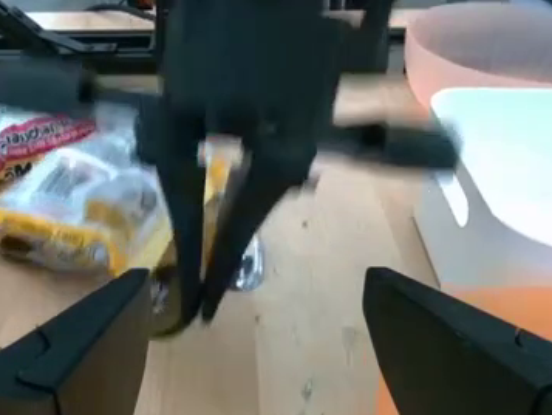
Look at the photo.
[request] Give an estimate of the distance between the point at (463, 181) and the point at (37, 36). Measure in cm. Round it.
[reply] The Euclidean distance from the point at (463, 181) to the point at (37, 36) measures 41 centimetres.
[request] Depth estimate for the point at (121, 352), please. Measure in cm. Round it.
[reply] The point at (121, 352) appears at a camera distance of 8 centimetres.
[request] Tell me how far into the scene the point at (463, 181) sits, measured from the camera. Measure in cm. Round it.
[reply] The point at (463, 181) lies at roughly 27 centimetres from the camera.
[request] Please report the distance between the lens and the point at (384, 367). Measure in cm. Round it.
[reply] The point at (384, 367) has a depth from the camera of 10 centimetres.
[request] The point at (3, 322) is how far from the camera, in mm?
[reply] The point at (3, 322) lies at roughly 260 millimetres from the camera.
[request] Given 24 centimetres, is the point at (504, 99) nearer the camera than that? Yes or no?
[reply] no
